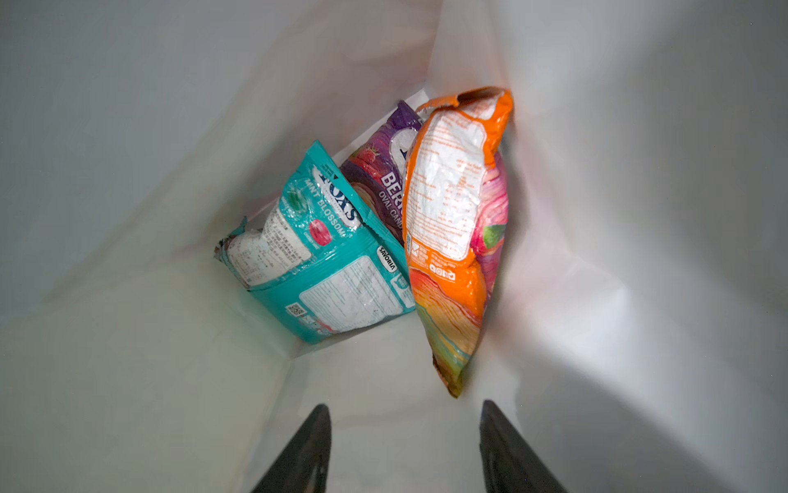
**Question:** If a crop box centered on the teal packet at (321, 266) were slid until it was centered on the orange packet at (455, 209), would it slide right or left?
**Answer:** Right

**Question:** If the camera were pointing due north, would the orange packet at (455, 209) be east or west of the teal packet at (321, 266)?
**Answer:** East

